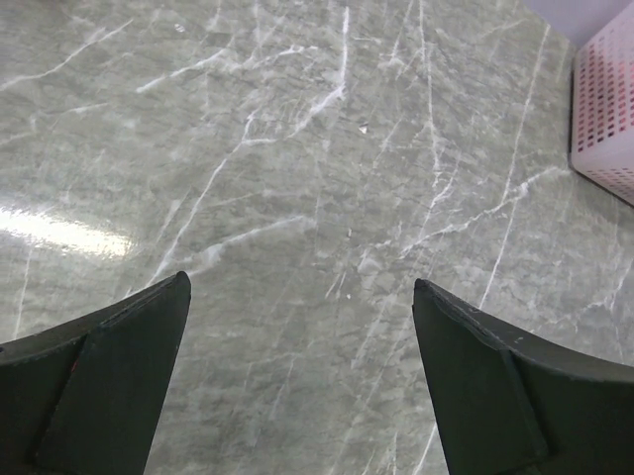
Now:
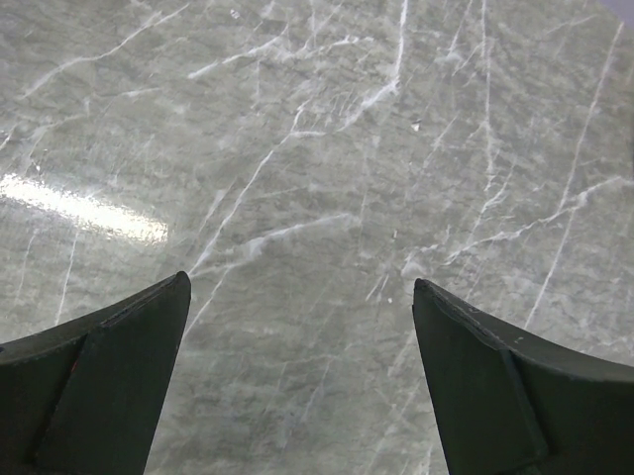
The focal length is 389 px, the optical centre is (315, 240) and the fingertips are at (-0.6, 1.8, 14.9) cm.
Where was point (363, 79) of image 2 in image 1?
[310, 86]
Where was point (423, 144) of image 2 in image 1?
[371, 146]
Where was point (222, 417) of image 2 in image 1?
[190, 421]
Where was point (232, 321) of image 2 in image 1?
[195, 327]
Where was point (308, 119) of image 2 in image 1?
[259, 127]
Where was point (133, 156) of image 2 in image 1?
[84, 172]
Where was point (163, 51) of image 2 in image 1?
[110, 67]
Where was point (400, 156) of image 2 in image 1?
[350, 158]
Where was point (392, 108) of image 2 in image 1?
[340, 113]
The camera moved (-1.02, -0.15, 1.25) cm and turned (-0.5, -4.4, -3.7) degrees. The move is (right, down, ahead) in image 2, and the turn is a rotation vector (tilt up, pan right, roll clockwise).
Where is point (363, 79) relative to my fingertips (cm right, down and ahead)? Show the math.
In image 1: (310, 86)
Lens distortion: small
With the camera's turn undone = (310, 86) rotated by (0.5, 4.4, 3.7) degrees = (350, 83)
Shift in x = 350 - 363 = -13 px
Pixels from centre = 350 - 315 = 35 px
Depth = (focal length · move right - pixels from centre · move ahead) / shift = (389 · (-1.02) - 35 · 1.25) / (-13) = (-396.78 - 43.75) / (-13) = -440.53 / (-13) = 33.9 cm
Right of the camera = (x - centre x) · depth / focal length = (363 - 315) · 33.9 / 389 = 4.2 cm
Down from the camera = (y - centre y) · depth / focal length = (79 - 240) · 33.9 / 389 = -14.0 cm
From the fingertips = (right, down, depth) - fingertips = (4.2, -14.0, 33.9) - (-0.6, 1.8, 14.9) = (4.8, -15.8, 19.0) cm
Between the fingers? no
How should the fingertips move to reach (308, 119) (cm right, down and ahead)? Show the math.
In image 1: (259, 127)
Lens distortion: small, but there's too little parallax to triangulate reliably
Estimated depth ≈ 30.9 cm
Right of the camera = (x - centre x) · depth / focal length = (308 - 315) · 30.9 / 389 = -0.6 cm
Down from the camera = (y - centre y) · depth / focal length = (119 - 240) · 30.9 / 389 = -9.6 cm
From the fingertips = (right, down, depth) - fingertips = (-0.6, -9.6, 30.9) - (-0.6, 1.8, 14.9) = (0.0, -11.4, 16.0) cm
Between the fingers? no
